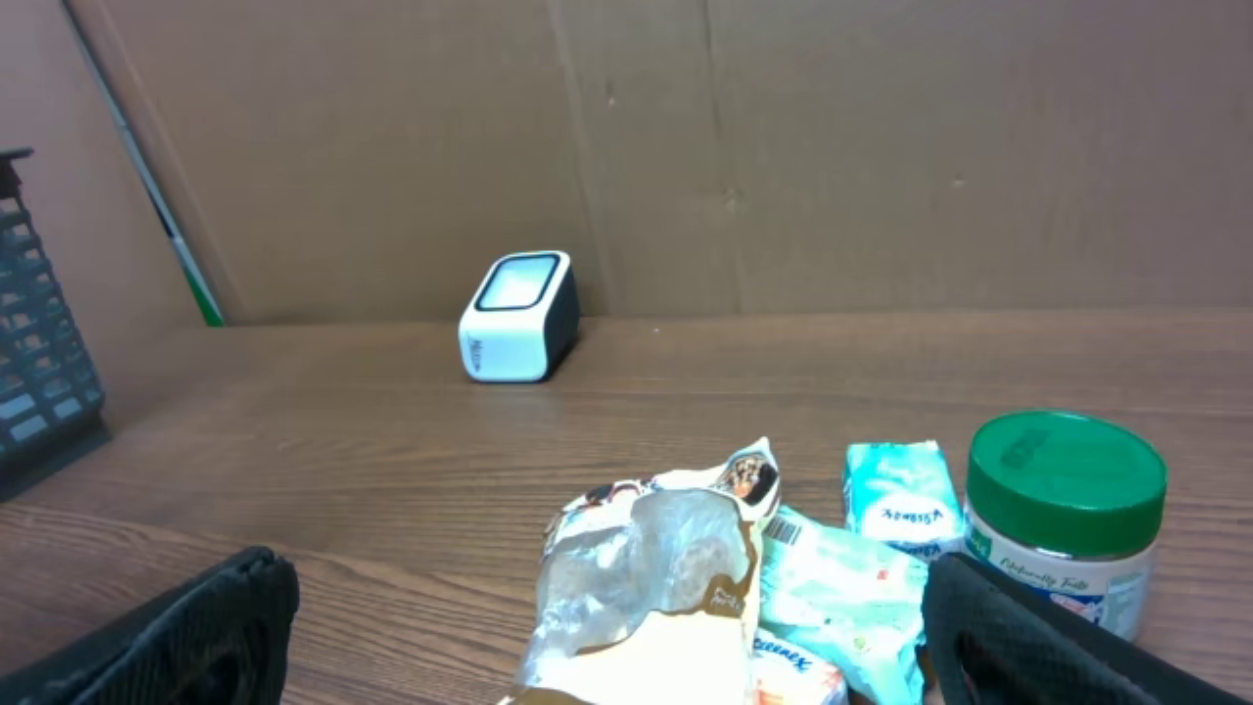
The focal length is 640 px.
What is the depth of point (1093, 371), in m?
0.445
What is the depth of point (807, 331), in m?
0.581
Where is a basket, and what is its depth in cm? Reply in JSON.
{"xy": [40, 335], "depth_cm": 57.4}
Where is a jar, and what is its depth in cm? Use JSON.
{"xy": [1062, 519], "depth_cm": 23.1}
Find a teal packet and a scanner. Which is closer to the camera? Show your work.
Teal packet: at (842, 586), depth ≈ 28.8 cm
Scanner: at (517, 312), depth ≈ 58.1 cm
Comparison: 28.8 < 58.1
Closer to the camera: teal packet
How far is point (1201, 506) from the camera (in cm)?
32.2
